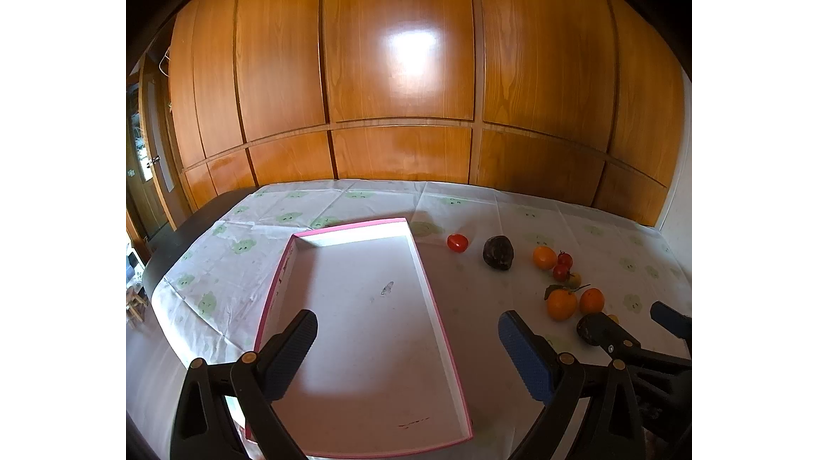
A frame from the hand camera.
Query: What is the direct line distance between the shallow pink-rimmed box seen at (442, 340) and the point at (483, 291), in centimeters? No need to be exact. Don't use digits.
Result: Eleven centimetres.
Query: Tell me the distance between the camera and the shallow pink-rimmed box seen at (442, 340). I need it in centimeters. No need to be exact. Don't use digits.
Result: Eighteen centimetres.
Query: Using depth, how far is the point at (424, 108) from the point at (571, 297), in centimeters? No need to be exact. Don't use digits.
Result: Forty-eight centimetres.
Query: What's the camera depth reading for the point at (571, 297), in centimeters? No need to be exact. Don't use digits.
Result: Twenty centimetres.
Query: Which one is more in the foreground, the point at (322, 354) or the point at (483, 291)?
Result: The point at (322, 354).
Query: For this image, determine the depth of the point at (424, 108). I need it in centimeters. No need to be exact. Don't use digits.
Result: Forty-four centimetres.
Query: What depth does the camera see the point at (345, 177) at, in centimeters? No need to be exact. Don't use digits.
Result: Sixty centimetres.
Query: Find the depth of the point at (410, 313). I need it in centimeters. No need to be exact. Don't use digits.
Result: Twenty-four centimetres.
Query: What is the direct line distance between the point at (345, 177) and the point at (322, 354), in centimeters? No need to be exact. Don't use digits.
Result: Fifty-two centimetres.
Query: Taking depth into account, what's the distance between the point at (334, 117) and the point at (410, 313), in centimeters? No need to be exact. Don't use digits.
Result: Fifty-three centimetres.
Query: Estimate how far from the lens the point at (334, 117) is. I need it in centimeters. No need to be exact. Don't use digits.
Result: Forty-nine centimetres.
